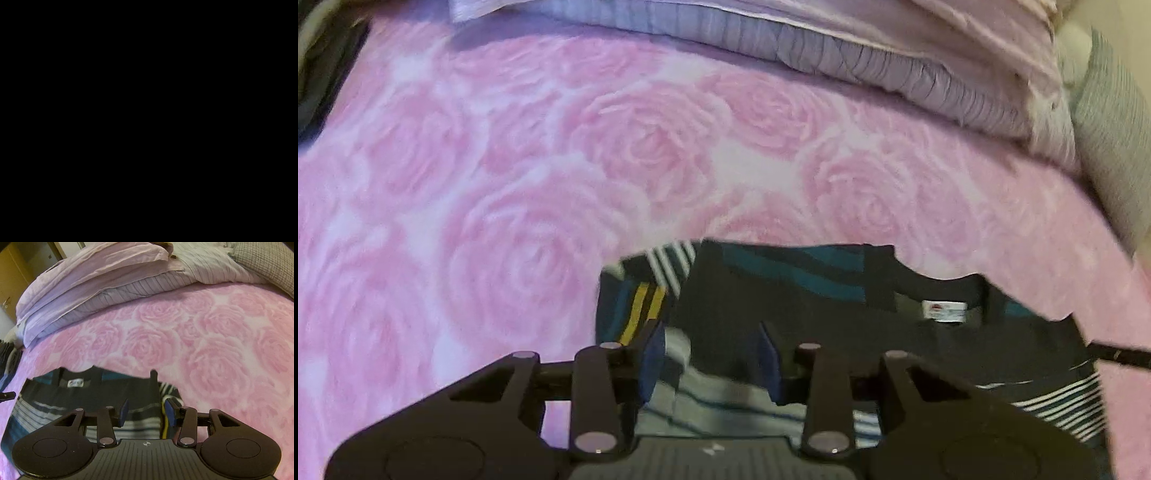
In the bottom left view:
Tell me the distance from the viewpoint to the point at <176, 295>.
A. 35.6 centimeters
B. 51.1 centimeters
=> A
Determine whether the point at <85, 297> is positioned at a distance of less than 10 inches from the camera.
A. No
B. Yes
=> A
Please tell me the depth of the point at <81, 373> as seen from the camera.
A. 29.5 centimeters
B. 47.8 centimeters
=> A
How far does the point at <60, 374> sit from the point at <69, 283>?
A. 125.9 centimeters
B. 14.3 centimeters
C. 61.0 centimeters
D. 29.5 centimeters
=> D
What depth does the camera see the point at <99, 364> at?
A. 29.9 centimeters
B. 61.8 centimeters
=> A
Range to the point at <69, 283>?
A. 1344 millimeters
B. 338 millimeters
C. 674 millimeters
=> B
